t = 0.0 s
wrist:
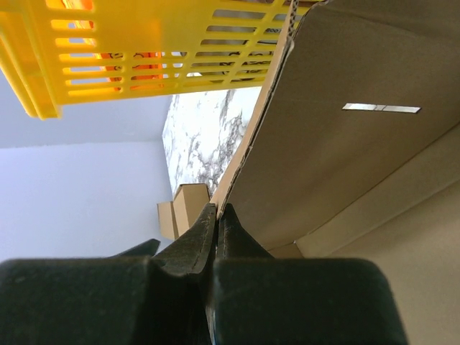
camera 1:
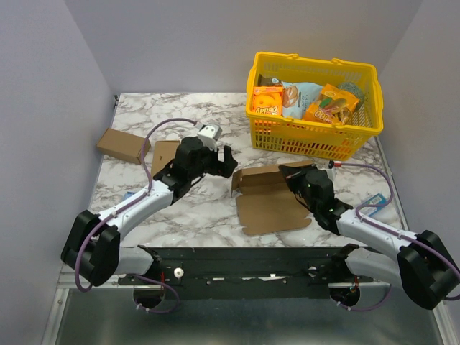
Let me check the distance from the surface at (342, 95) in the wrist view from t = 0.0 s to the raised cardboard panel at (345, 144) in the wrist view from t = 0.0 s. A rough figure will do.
approx 4cm
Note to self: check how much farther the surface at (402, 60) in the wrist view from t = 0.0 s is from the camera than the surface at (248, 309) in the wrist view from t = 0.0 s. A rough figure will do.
It's 7cm farther away.
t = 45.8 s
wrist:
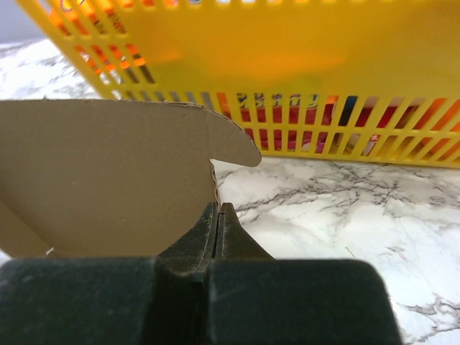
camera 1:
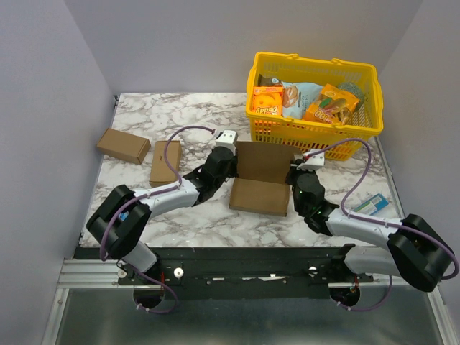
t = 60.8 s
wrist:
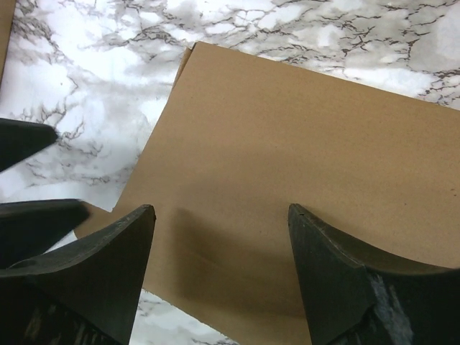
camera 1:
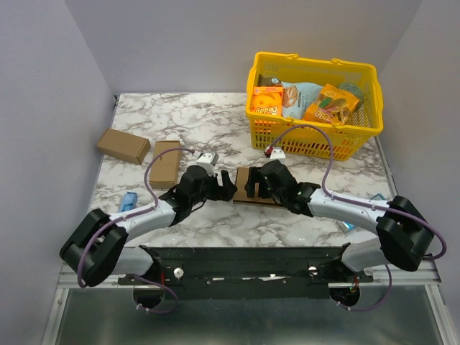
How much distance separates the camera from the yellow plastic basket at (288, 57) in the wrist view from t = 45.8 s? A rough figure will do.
20cm or so.
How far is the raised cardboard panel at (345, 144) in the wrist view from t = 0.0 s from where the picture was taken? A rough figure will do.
The camera is 15cm from the raised cardboard panel at (345, 144) in the wrist view from t = 0.0 s.
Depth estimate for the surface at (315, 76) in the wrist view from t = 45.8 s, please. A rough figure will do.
About 21cm.
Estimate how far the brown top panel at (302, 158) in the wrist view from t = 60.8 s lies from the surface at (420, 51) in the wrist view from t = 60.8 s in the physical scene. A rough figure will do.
~11cm
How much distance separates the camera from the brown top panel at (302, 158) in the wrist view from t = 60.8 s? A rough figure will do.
17cm or so.
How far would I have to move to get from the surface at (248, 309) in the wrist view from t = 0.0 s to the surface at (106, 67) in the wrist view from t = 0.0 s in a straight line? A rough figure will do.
Just about 24cm.
